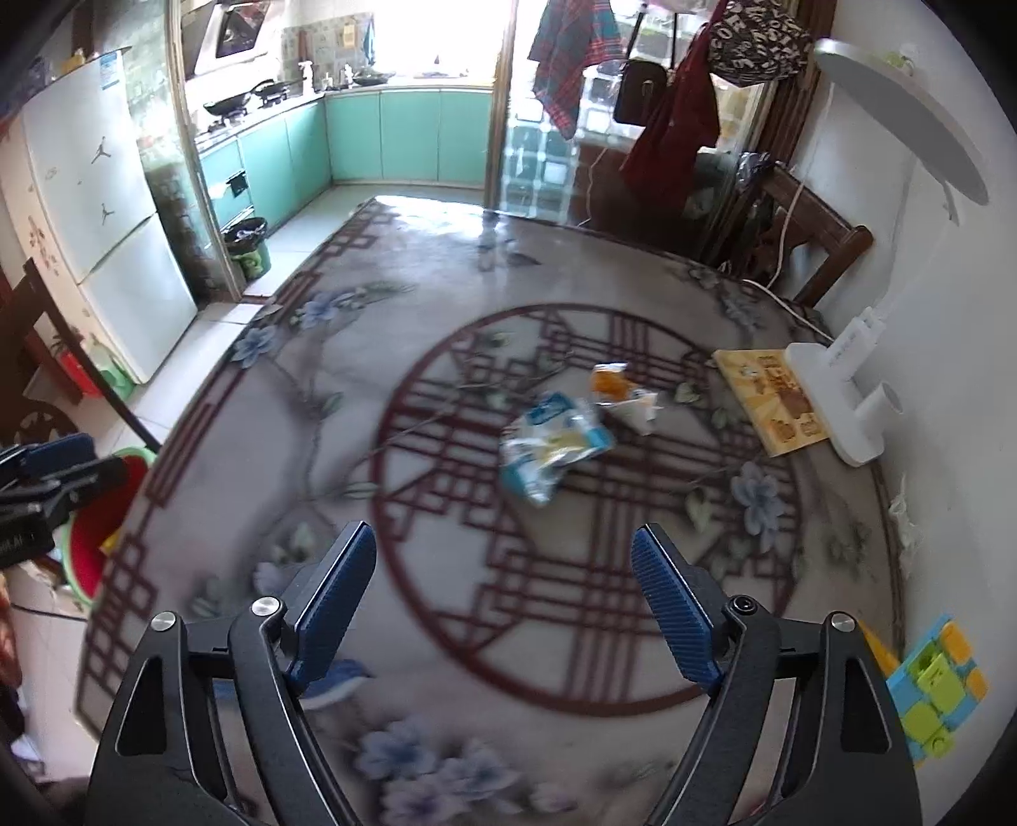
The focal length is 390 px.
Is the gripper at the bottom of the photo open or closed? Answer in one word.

Open

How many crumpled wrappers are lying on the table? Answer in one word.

Two

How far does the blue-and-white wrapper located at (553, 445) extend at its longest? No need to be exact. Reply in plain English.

The overall length of the blue-and-white wrapper located at (553, 445) works out to 4 inches.

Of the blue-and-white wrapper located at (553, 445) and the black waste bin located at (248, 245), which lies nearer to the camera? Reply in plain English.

When the blue-and-white wrapper located at (553, 445) and the black waste bin located at (248, 245) are compared by distance to the camera, the closer is the blue-and-white wrapper.

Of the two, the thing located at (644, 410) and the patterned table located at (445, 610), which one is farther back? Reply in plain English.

Between the thing located at (644, 410) and the patterned table located at (445, 610), the more distant from the lens is the thing located at (644, 410).

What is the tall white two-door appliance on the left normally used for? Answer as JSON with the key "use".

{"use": "keeping food and drinks cold"}

